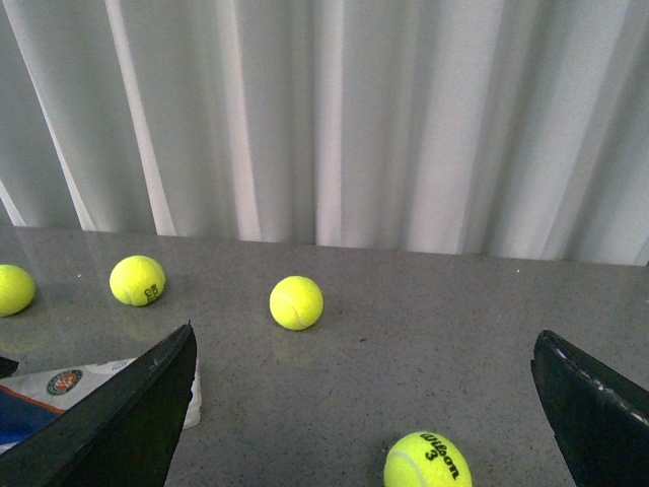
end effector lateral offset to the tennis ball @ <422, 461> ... Right by 7 cm.
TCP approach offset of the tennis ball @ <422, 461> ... 11 cm.
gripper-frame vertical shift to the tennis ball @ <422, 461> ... Down by 22 cm.
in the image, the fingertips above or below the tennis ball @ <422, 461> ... Above.
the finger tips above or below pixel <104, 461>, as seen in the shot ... Above.
